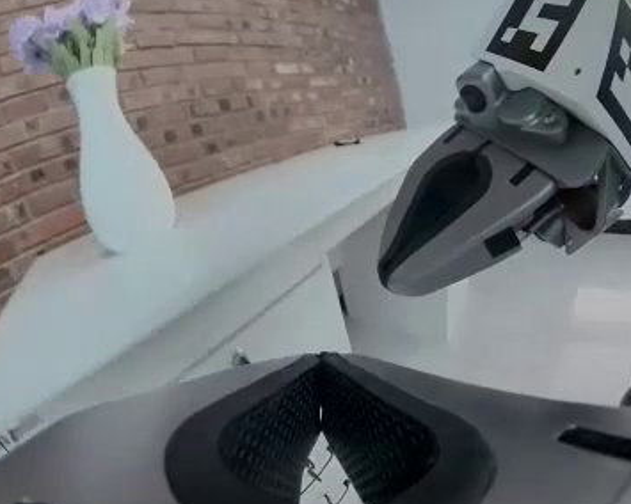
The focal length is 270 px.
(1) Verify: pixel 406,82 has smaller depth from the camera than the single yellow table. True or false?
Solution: Can't see any single yellow table
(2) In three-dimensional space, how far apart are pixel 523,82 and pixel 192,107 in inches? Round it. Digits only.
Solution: 34
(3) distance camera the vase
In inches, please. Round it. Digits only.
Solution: 10
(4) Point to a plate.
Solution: Not in view
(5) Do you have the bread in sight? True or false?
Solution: False
